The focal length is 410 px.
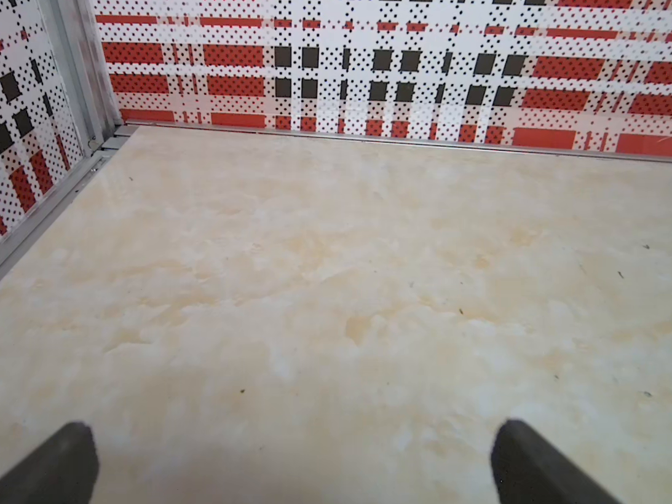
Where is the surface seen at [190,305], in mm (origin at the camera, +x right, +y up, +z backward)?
(-97, -33, -270)

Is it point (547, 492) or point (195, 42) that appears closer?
point (547, 492)

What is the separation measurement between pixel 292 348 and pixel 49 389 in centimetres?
13.6

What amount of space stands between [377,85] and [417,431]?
14.11 inches

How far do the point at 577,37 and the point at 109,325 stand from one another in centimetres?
49.7

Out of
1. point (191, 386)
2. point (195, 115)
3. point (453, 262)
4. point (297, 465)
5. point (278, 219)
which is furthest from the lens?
point (195, 115)

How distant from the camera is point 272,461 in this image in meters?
0.208

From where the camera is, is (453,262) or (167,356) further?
(453,262)

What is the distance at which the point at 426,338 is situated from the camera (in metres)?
0.268

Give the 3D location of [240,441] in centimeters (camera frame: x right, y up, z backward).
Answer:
(-4.9, -8.8, -21.3)

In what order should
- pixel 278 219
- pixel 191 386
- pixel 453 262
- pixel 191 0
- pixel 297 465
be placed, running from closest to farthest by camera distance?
pixel 297 465 → pixel 191 386 → pixel 453 262 → pixel 278 219 → pixel 191 0

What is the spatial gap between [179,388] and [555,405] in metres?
0.204

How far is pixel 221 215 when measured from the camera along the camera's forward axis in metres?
0.339

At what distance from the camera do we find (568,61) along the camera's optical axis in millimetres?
452

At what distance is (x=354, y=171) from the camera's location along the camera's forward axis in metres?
0.401

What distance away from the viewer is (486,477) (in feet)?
0.702

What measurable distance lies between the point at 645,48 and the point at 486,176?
216mm

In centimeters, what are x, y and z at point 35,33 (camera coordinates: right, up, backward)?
(-30.4, 20.6, -36.9)

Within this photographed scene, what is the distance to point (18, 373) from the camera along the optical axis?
0.734 ft

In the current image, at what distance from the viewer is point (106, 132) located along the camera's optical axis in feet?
1.525

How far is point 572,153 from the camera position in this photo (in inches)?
20.23

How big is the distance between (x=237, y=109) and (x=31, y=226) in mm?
250
